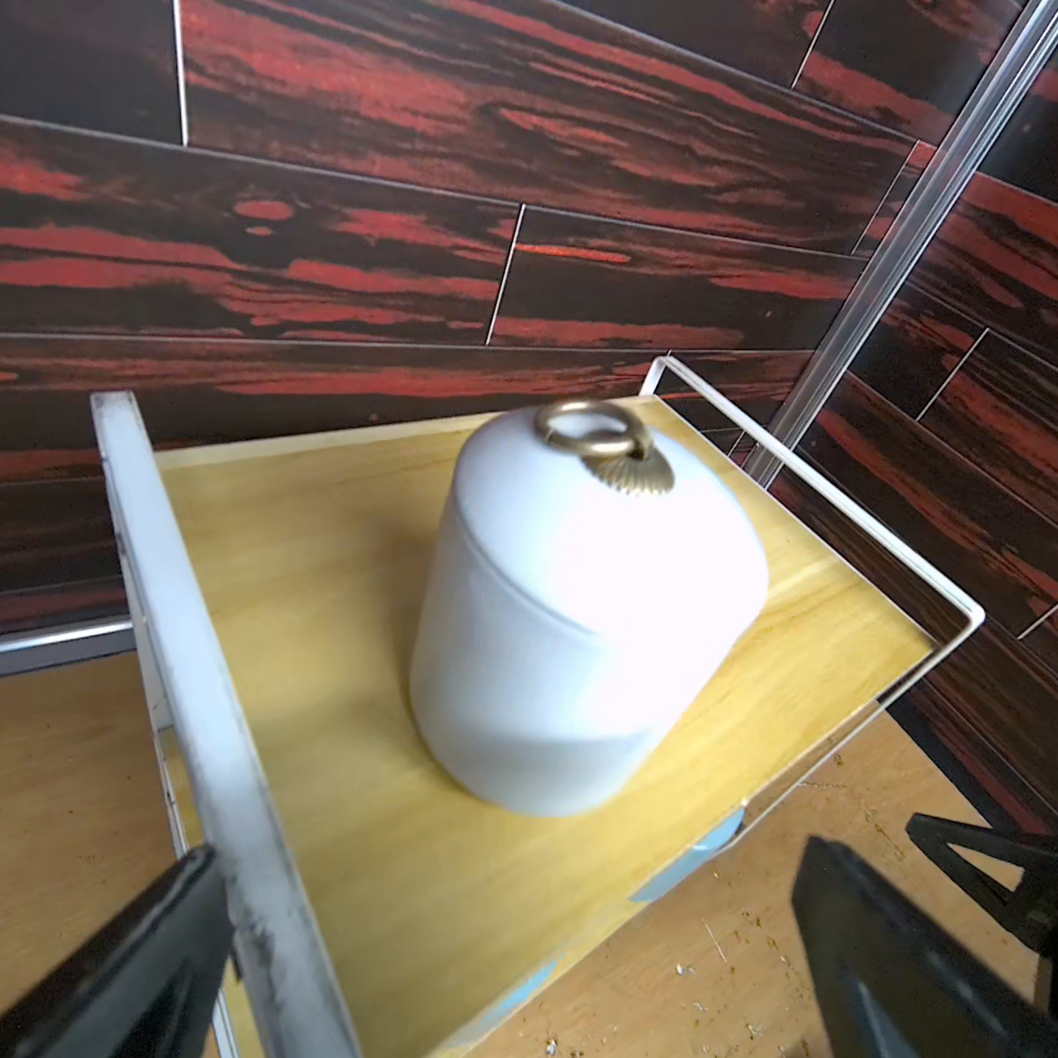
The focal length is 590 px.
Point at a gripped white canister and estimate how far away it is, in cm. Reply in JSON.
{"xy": [599, 563], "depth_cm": 11.2}
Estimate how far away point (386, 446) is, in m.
0.258
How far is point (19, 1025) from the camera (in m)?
0.065
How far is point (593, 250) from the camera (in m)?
0.491
